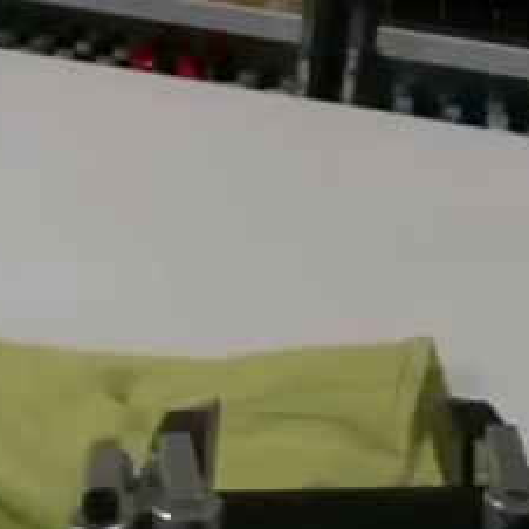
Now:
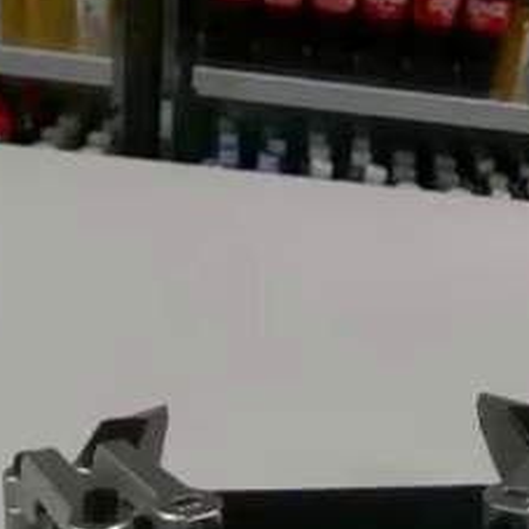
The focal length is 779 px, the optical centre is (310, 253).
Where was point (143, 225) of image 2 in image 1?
[350, 168]
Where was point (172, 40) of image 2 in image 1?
[361, 0]
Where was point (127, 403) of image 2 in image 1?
[346, 331]
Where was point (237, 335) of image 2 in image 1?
[449, 279]
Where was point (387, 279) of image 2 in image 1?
out of view
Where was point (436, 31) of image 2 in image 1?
out of view
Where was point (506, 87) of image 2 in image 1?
out of view
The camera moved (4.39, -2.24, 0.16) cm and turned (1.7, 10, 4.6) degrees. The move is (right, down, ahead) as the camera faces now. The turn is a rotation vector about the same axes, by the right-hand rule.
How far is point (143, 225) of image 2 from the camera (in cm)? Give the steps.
Same point in image 1: (350, 168)
Lens distortion: small
With the camera's turn undone = (350, 168) rotated by (-1.7, -10, -4.6) degrees = (208, 193)
Parallax in x = 208 - 143 = 65 px
Pixels from centre = 208 - 310 = -102 px
Depth = (focal length * move right - pixels from centre * move ahead) / parallax = (779 * 4.39 - (-102) * 0.16) / 65 = (3419.81 - (-16.32)) / 65 = 3436.13 / 65 = 52.9 cm
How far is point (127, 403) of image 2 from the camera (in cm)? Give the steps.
Same point in image 1: (346, 331)
Lens distortion: small
With the camera's turn undone = (346, 331) rotated by (-1.7, -10, -4.6) degrees = (217, 357)
Parallax in x = 217 - 127 = 90 px
Pixels from centre = 217 - 310 = -93 px
Depth = (focal length * move right - pixels from centre * move ahead) / parallax = (779 * 4.39 - (-93) * 0.16) / 90 = (3419.81 - (-14.88)) / 90 = 3434.69 / 90 = 38.2 cm
